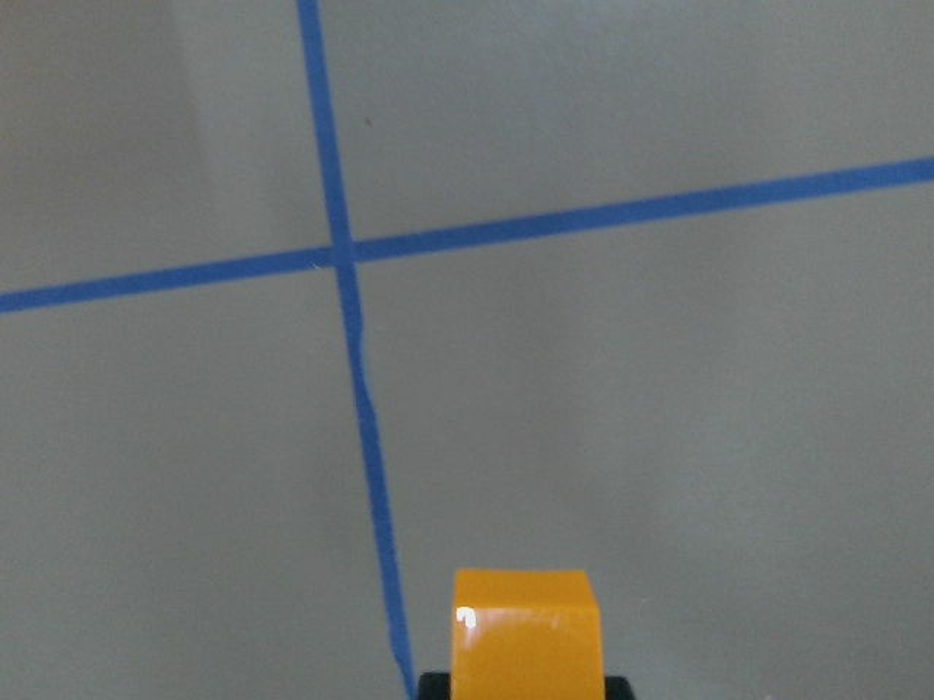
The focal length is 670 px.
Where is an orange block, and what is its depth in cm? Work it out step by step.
Pixel: (527, 626)
Endpoints: (453, 635), (600, 635)
Apparent size = 600 - 453 = 147 px
Actual size ≈ 2.9 cm
Distance = focal length * actual size / apparent size = 670 * 2.9 / 147 = 13.2 cm
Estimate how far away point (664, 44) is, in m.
0.289
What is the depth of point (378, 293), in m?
0.317
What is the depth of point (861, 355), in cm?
29.1
